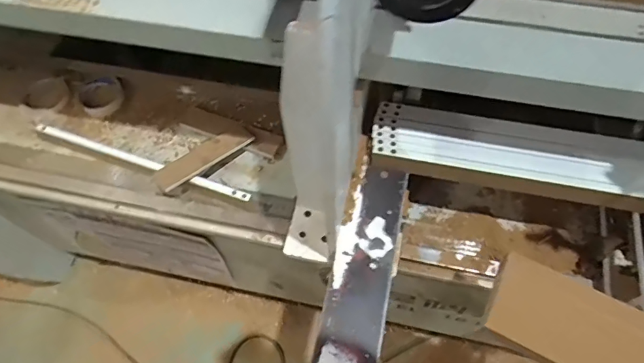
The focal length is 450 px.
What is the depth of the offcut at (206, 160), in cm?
78.1
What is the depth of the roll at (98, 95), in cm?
88.1
